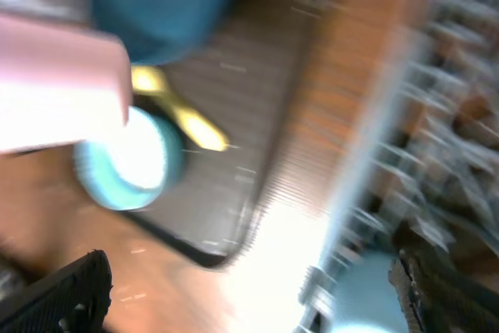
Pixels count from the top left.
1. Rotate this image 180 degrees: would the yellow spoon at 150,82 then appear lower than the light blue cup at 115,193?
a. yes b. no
a
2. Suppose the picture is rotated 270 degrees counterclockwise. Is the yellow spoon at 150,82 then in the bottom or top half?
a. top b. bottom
a
